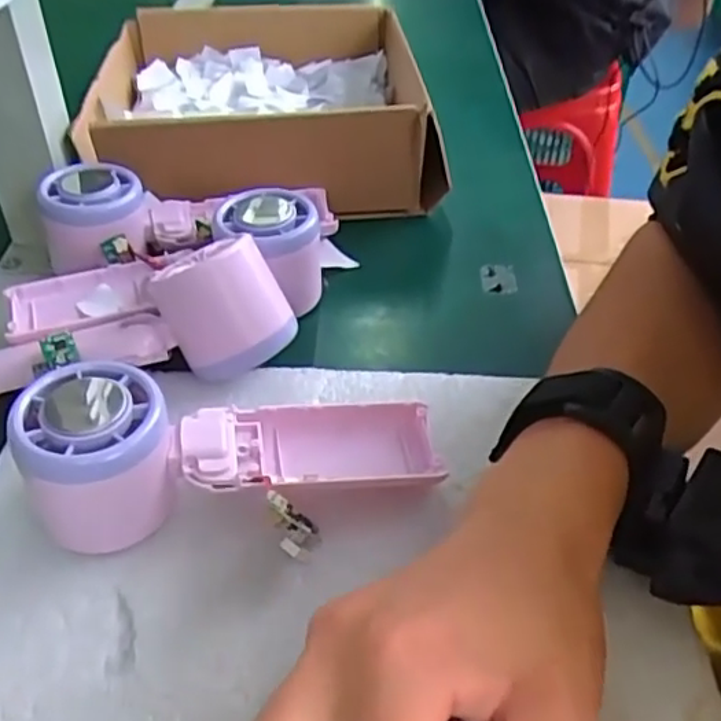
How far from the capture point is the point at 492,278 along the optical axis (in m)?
0.45

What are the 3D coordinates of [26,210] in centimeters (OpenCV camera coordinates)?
(-19.9, -8.9, 45.6)

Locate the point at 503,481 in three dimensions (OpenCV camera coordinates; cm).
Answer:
(4.9, 4.2, 26.7)

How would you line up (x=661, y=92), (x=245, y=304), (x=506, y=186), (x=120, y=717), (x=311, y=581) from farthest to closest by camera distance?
(x=661, y=92) → (x=506, y=186) → (x=245, y=304) → (x=311, y=581) → (x=120, y=717)

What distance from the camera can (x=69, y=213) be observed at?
0.41 meters

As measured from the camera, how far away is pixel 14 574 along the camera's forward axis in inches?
11.46

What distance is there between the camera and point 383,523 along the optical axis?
0.31 meters

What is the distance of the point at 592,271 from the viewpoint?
1179 mm

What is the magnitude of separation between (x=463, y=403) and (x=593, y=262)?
887 millimetres

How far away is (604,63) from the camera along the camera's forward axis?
137.9 centimetres

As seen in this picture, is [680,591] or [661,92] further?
[661,92]

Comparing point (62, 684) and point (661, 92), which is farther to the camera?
point (661, 92)

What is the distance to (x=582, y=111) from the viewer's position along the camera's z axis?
142.5 centimetres

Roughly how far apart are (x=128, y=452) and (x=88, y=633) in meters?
0.07

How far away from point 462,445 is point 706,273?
0.12m

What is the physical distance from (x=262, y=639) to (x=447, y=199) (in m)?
0.31

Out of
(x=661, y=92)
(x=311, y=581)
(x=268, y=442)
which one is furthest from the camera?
(x=661, y=92)

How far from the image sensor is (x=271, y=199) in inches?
16.17

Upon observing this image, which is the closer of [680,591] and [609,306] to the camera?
[680,591]

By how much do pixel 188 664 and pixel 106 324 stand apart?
174 mm

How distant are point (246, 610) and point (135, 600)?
42 mm

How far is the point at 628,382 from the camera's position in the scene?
291 mm

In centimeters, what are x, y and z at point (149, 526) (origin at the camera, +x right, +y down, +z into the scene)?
(-8.3, 6.6, 30.3)
